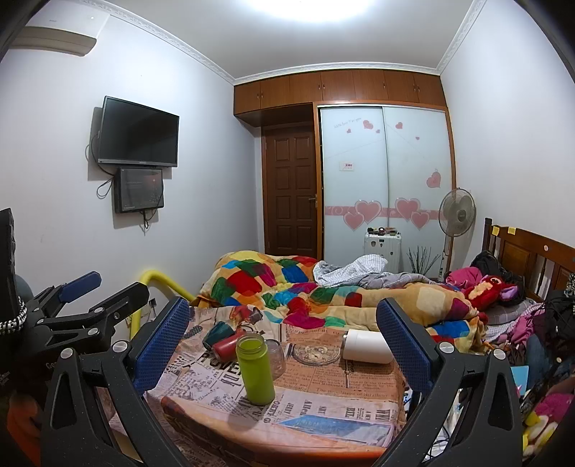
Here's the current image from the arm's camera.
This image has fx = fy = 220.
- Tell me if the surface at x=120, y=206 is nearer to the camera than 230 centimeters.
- Yes.
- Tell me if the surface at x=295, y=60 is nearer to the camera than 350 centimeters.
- Yes.
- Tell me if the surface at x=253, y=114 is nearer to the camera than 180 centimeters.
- No.
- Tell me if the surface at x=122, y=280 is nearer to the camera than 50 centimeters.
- No.
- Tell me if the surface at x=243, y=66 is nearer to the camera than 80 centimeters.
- No.
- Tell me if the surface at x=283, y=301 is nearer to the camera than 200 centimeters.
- Yes.
